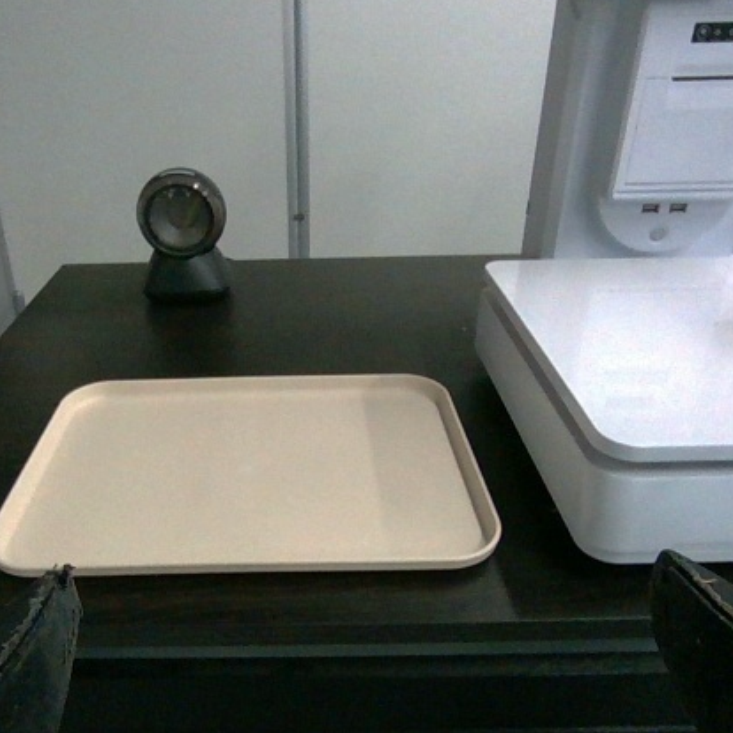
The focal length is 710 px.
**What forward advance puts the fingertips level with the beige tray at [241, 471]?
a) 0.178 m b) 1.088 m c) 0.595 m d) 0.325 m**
d

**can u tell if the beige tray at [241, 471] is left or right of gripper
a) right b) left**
b

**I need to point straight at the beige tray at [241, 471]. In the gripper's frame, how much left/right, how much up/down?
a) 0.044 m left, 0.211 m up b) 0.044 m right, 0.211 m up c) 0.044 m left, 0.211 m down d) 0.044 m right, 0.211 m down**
c

